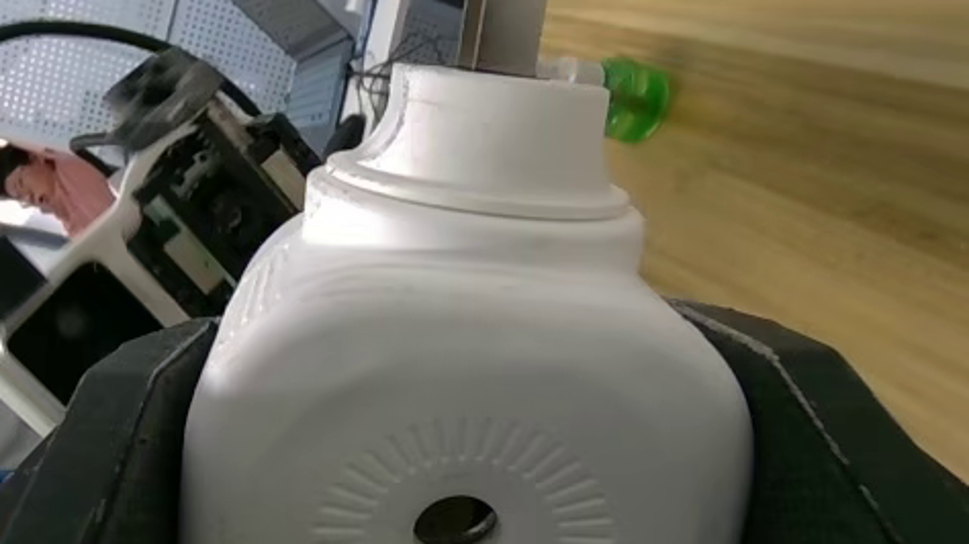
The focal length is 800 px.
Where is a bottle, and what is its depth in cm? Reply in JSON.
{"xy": [465, 473], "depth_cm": 7.6}
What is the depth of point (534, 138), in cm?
7.6
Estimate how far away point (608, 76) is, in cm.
43.6
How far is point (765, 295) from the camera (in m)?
0.343
